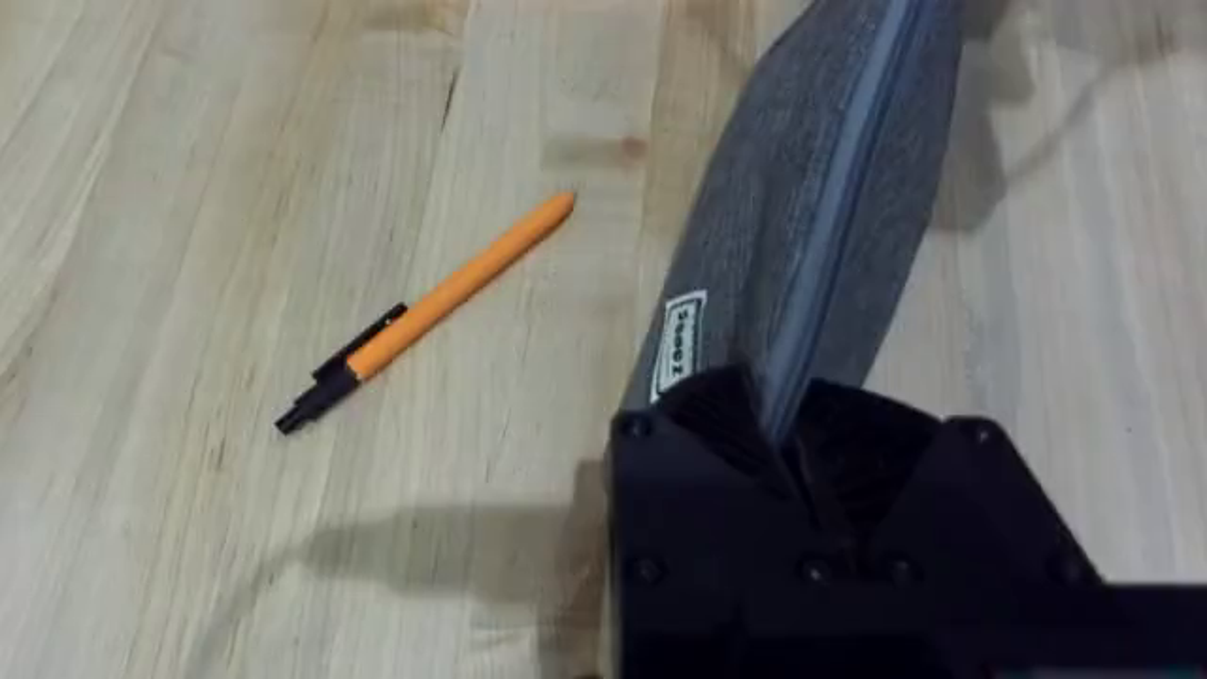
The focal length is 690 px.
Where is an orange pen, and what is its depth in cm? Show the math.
Location: (387, 338)
Opposite edges: (277, 427), (568, 192)
Apparent span = √((568 − 277)² + (427 − 192)²) = 374 px
Real span ≈ 14.5 cm
Depth = focal length × real span ÷ apparent span = 690 × 14.5 ÷ 374 = 26.8 cm
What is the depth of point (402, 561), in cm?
24.5
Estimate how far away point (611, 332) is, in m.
0.276
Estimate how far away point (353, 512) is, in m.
0.249
